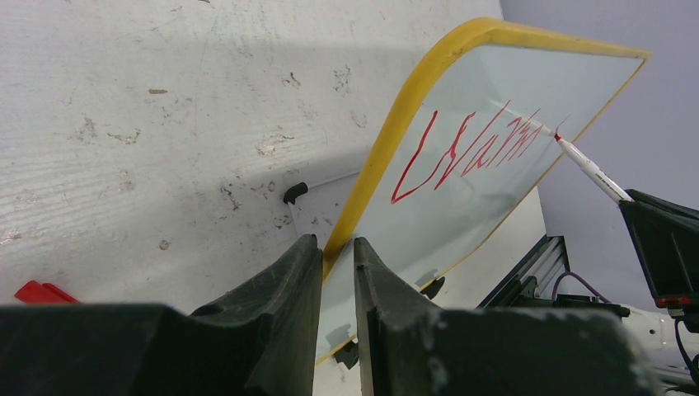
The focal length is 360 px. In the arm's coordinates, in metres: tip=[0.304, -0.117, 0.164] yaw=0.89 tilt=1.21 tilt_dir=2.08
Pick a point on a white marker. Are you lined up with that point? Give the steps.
White marker: at (590, 169)
Going straight down, the gripper lands at: (335, 243)
Gap right in the picture: about 0.233 m
Gap up in the picture: about 0.067 m
Picture right, in the arm's axes = (cos(yaw), sin(yaw)) = (cos(0.89), sin(0.89)) = (0.629, 0.777)
Picture up, in the arm's axes = (-sin(yaw), cos(yaw)) = (-0.777, 0.629)
Move = gap right * picture right + gap up * picture up = 0.233 * (0.629, 0.777) + 0.067 * (-0.777, 0.629) = (0.094, 0.223) m
New position = tip + move = (0.304, -0.117) + (0.094, 0.223) = (0.398, 0.106) m
Distance to move = sqrt(0.094^2 + 0.223^2) = 0.242 m
Lined up (within 0.02 m)? 0.242 >= 0.02, so no
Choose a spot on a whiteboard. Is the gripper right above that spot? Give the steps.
Whiteboard: at (510, 82)
Going straight down, the gripper lands at: (335, 243)
Gap right in the picture: about 0.040 m
Gap up in the picture: about 0.065 m
Picture right, in the arm's axes = (cos(yaw), sin(yaw)) = (cos(0.89), sin(0.89)) = (0.629, 0.777)
Picture up, in the arm's axes = (-sin(yaw), cos(yaw)) = (-0.777, 0.629)
Move = gap right * picture right + gap up * picture up = 0.040 * (0.629, 0.777) + 0.065 * (-0.777, 0.629) = (-0.025, 0.072) m
New position = tip + move = (0.304, -0.117) + (-0.025, 0.072) = (0.279, -0.045) m
Distance to move = sqrt((-0.025)^2 + 0.072^2) = 0.076 m
Lined up (within 0.02 m)? 0.076 >= 0.02, so no
